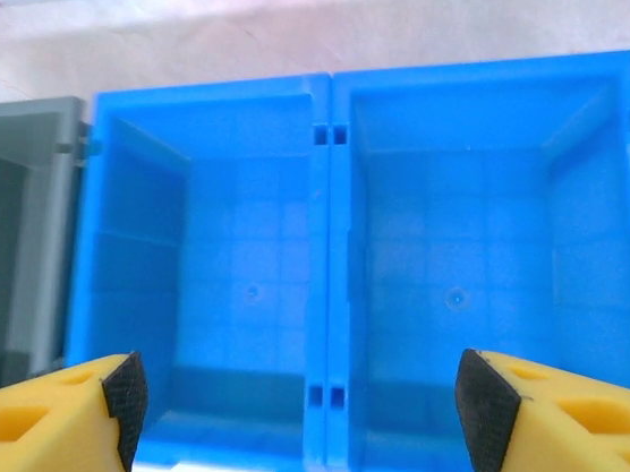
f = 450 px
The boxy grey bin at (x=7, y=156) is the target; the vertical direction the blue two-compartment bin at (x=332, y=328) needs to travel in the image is up.
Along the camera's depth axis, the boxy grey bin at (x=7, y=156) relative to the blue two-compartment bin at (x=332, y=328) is farther.
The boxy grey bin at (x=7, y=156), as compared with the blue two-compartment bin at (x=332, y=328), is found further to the left in the image.
